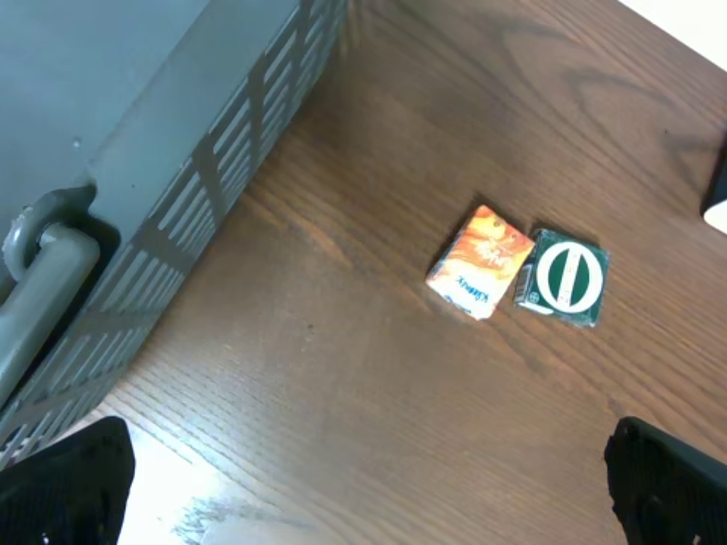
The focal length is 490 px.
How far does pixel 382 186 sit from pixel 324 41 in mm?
124

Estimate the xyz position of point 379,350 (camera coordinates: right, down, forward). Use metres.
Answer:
(0.012, 0.060, 0.381)

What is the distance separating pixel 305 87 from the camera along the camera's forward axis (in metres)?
0.341

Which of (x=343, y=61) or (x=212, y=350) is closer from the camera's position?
(x=212, y=350)

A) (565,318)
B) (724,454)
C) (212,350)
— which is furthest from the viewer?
(724,454)

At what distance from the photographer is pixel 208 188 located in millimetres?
235

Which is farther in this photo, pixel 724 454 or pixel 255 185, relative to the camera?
pixel 724 454

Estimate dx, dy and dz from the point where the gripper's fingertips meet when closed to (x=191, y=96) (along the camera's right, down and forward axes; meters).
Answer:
(-0.062, -0.098, 0.083)

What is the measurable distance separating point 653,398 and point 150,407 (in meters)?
0.403

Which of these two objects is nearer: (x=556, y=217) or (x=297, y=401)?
(x=297, y=401)

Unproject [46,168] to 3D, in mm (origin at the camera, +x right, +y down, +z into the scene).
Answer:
(-231, -75, 356)

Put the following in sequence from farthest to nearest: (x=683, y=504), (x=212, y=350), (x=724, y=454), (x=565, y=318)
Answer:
(x=724, y=454) > (x=565, y=318) > (x=212, y=350) > (x=683, y=504)

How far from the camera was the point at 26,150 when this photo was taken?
35.6 cm

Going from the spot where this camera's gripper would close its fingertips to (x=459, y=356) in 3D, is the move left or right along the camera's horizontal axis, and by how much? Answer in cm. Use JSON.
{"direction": "right", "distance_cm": 7.7}

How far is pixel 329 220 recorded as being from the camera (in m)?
0.388

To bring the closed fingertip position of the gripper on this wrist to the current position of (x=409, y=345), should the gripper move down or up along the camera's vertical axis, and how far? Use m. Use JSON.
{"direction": "down", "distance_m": 0.023}

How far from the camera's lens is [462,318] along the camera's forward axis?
0.395m

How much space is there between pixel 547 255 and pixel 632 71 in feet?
0.696

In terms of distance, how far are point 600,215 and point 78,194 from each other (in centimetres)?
40.2

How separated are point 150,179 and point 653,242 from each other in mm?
421

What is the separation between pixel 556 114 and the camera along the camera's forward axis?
43.3 cm

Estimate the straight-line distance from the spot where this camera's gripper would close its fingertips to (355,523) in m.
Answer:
0.307

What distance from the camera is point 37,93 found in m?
0.362

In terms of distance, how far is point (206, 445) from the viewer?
352mm

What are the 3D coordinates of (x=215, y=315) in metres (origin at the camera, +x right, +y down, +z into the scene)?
(-0.109, 0.032, 0.365)

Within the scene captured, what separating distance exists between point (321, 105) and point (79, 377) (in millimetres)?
270

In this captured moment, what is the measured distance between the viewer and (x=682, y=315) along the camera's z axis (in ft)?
1.401
